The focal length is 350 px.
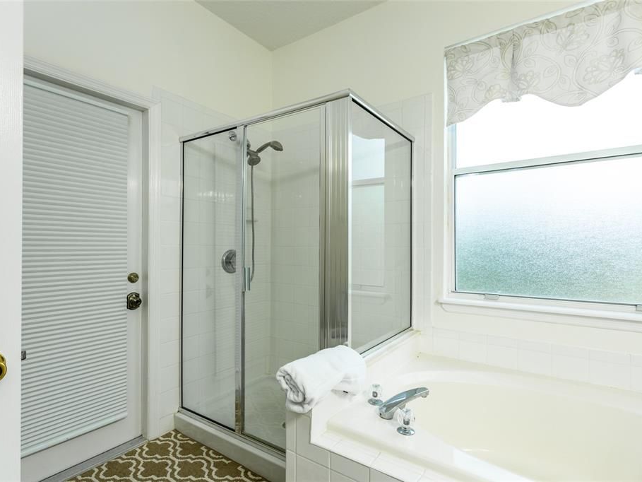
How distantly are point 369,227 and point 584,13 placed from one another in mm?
1475

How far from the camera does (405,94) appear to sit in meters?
2.24

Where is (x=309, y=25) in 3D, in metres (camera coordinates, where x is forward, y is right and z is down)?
(2.58, -0.08, -1.57)

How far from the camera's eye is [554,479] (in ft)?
4.86

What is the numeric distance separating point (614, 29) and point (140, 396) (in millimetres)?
3071

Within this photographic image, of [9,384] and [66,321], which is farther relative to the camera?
[66,321]

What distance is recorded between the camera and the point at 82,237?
70.1 inches

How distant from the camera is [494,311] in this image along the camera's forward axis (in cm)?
193

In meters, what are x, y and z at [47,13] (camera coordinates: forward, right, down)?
(1.65, -1.24, -1.03)

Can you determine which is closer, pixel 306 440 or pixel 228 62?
pixel 306 440

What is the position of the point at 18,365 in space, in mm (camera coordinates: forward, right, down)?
(743, -619, 255)

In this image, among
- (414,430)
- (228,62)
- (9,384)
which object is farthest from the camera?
(228,62)

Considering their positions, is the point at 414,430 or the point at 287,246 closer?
the point at 414,430

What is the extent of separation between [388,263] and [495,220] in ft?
2.27

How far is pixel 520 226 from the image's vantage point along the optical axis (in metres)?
1.94

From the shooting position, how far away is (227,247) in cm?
200

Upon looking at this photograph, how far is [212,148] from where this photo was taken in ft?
6.85

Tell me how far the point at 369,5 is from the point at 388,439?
255 cm

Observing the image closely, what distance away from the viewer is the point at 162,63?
211cm

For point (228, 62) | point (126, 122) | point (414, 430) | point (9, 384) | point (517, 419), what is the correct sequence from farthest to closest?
point (228, 62)
point (126, 122)
point (517, 419)
point (414, 430)
point (9, 384)

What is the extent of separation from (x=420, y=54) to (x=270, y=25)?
114cm

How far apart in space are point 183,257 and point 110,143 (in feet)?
2.41

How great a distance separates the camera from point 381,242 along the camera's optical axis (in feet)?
6.13
